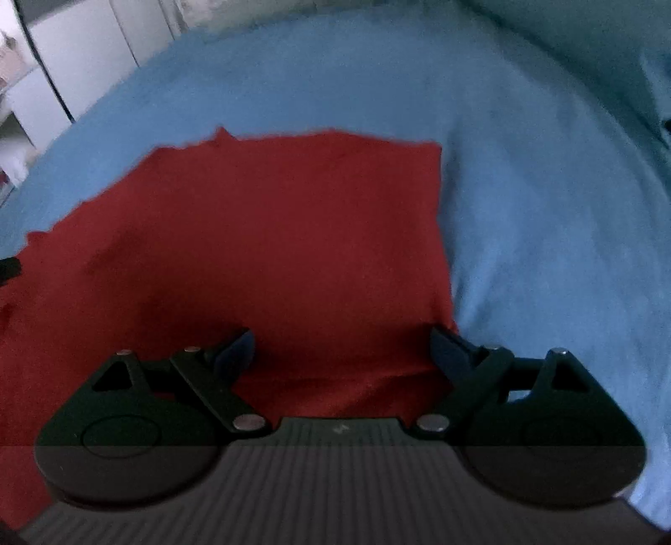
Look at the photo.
**Question:** How far away does the spot at (425, 129) sit from the point where this was shot, in inches? Roughly is fine.
**Answer:** Around 10 inches.

**Question:** Check if the spot at (441, 83) is closer to camera than the spot at (399, 356).
**Answer:** no

**Question:** Order the spot at (261, 453) and the spot at (248, 98) by distance to the camera: which is closest?
**Answer:** The spot at (261, 453) is closest.

**Question:** Estimate the real-world distance between the spot at (268, 76) and the spot at (261, 453). Use inches. Roughly is fine.
**Answer:** The distance is about 21 inches.

**Question:** How far from the camera would you say the spot at (534, 84) is, in inches? Roughly is fine.
**Answer:** The spot at (534, 84) sits about 12 inches away.

**Question:** Does the spot at (268, 76) sit beyond the 10 inches mark from the camera?
**Answer:** yes

